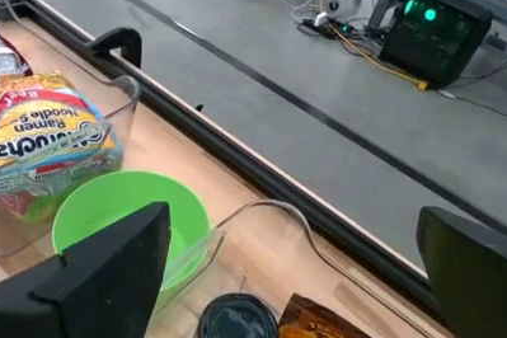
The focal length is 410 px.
Locate the green bowl near (118,193) first; is the dark round lid near (239,331) on its left or right side in the image?
Answer:
Right
To get the dark round lid near (239,331) to the green bowl near (118,193), which way does it have to go in the frame: down or up?
Answer:
Up
If the gripper picked up the green bowl near (118,193), would it bring it closer to the camera or farther from the camera to place it at the dark round lid near (239,331)?
Answer:
Closer
